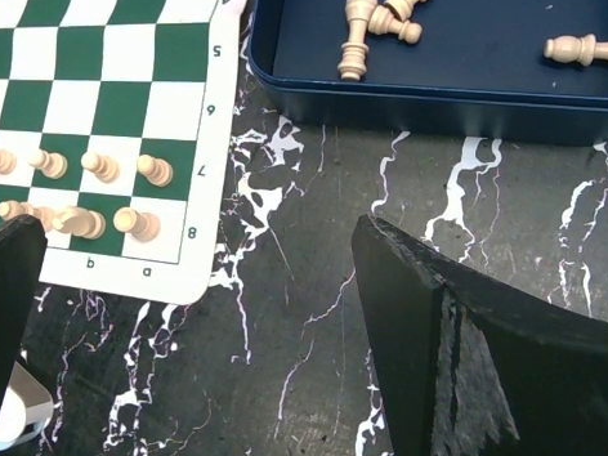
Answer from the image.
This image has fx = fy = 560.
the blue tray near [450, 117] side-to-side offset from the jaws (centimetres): right 12
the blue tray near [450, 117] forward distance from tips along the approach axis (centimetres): 11
